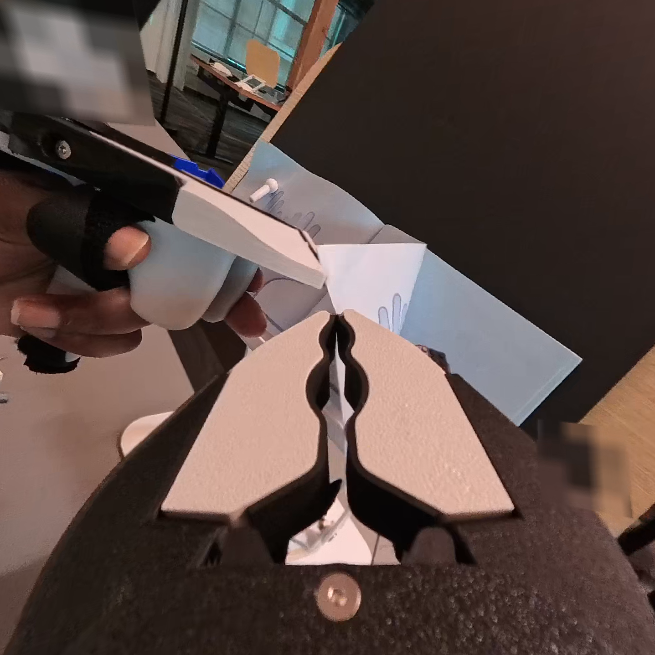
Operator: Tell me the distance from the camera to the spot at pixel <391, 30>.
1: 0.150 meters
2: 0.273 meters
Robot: 2: 0.273 meters
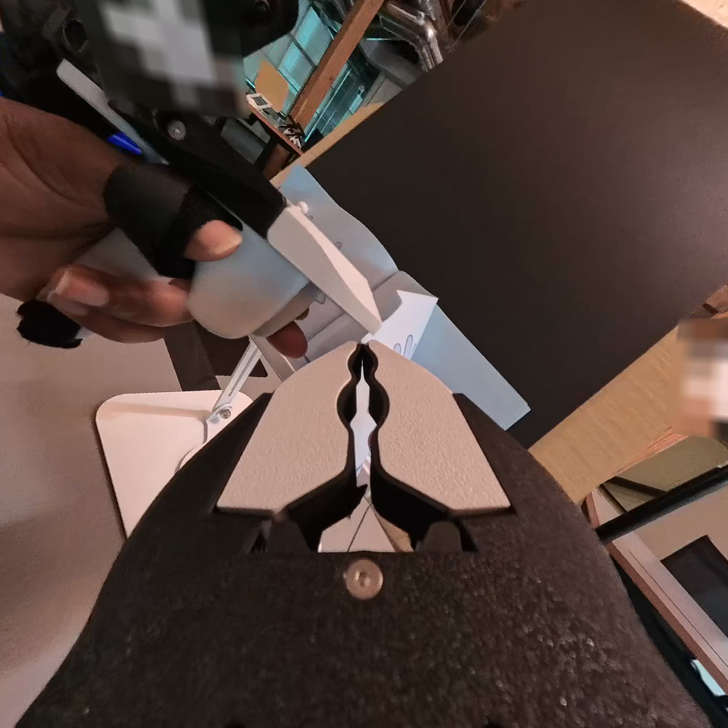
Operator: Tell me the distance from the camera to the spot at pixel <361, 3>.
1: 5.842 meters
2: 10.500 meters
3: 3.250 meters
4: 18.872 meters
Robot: 3: 3.250 meters
